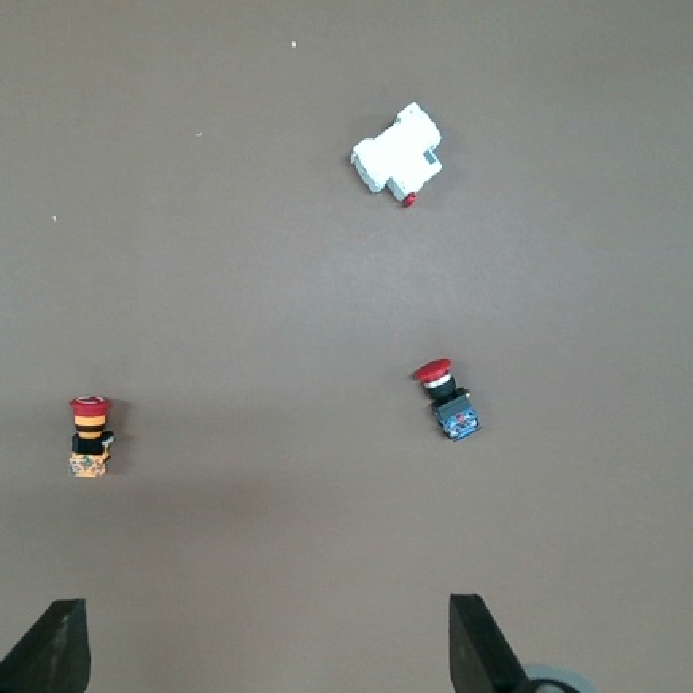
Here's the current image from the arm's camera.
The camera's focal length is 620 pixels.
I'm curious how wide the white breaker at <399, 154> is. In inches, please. 3.3 inches
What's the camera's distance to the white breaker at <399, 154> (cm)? 57.9 centimetres
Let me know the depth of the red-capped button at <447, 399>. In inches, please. 24.4 inches
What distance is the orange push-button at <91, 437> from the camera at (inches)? 24.0 inches
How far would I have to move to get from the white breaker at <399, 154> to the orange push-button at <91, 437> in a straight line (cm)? 40.6 centimetres
